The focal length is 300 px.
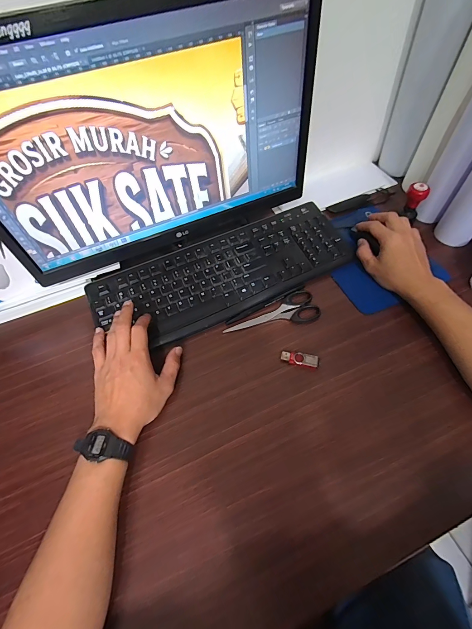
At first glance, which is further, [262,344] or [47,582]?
[262,344]

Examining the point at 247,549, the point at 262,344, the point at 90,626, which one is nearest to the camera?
the point at 90,626

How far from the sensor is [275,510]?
35.1 cm

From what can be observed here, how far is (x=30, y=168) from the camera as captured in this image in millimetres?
334

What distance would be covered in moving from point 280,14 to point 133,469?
54.0 cm

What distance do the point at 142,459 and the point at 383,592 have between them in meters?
0.370

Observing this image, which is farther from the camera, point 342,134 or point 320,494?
point 342,134

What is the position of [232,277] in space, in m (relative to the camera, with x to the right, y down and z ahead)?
(-0.006, -0.061, 0.501)

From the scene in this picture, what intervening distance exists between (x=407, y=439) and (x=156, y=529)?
1.029ft

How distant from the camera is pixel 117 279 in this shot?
1.640 feet

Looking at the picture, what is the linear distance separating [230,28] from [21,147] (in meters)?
0.254

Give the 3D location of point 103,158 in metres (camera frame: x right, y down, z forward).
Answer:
(-0.156, -0.184, 0.356)

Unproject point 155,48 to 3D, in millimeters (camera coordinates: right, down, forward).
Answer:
(-81, -268, 304)

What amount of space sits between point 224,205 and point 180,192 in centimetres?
7.6

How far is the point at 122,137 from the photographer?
0.350 meters

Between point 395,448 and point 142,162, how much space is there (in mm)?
474

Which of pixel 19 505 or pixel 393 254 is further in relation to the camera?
pixel 393 254

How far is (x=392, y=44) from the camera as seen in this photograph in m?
0.530

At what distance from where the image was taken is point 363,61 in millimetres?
586

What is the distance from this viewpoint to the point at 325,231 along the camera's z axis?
548 mm

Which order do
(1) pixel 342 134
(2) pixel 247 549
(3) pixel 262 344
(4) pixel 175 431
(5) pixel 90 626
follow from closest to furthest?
(5) pixel 90 626 < (2) pixel 247 549 < (4) pixel 175 431 < (3) pixel 262 344 < (1) pixel 342 134

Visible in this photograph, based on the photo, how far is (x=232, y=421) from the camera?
403 mm

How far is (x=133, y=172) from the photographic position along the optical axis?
0.384 m
